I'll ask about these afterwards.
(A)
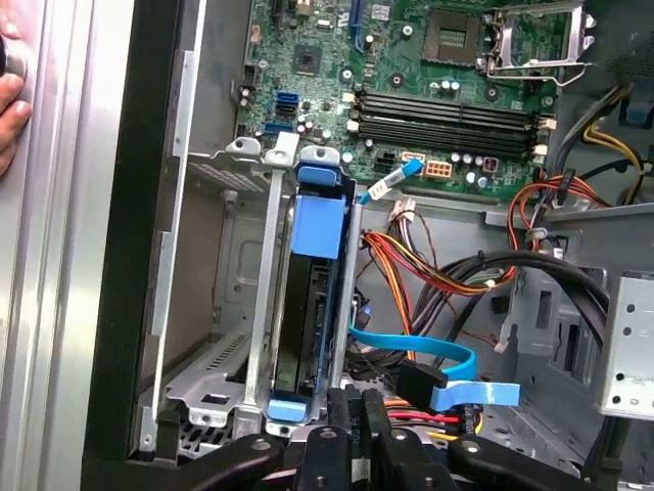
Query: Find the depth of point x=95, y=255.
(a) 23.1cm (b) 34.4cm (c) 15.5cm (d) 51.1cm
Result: (b) 34.4cm
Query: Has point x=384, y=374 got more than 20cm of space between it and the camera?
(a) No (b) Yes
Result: (b) Yes
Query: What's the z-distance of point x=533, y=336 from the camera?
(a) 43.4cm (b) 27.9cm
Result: (b) 27.9cm
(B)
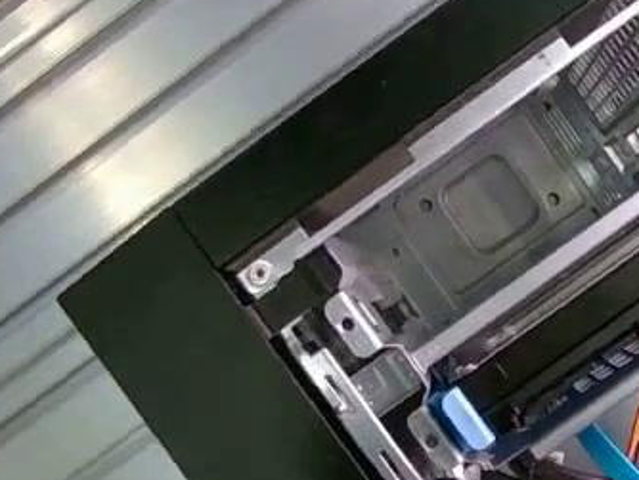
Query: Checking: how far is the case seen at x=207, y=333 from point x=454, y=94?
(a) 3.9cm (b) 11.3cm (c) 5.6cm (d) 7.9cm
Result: (d) 7.9cm
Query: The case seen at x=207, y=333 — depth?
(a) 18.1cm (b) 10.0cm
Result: (a) 18.1cm
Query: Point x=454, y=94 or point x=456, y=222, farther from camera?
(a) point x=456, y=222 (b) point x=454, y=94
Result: (a) point x=456, y=222
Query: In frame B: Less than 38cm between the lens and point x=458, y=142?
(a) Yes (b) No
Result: (a) Yes
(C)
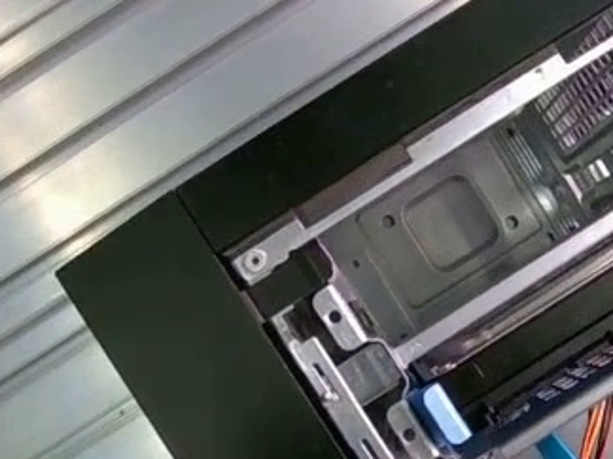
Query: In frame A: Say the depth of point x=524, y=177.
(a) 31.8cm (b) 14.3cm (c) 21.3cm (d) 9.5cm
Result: (a) 31.8cm
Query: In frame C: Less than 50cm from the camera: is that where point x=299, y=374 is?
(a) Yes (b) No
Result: (a) Yes
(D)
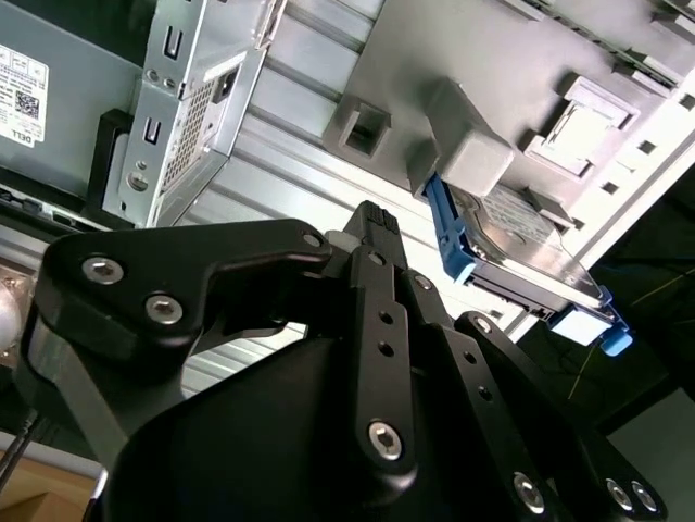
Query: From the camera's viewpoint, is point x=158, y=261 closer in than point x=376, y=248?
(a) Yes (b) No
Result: (a) Yes
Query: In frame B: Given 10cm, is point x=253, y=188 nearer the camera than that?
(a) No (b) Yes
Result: (a) No
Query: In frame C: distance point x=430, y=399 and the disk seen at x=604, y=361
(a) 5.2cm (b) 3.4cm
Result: (a) 5.2cm
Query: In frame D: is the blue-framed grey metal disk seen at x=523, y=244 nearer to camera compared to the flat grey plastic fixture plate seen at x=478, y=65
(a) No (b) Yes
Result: (b) Yes
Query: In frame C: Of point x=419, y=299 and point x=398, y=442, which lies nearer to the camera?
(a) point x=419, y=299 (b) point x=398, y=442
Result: (b) point x=398, y=442
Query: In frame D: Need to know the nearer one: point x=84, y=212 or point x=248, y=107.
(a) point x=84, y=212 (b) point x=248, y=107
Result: (a) point x=84, y=212
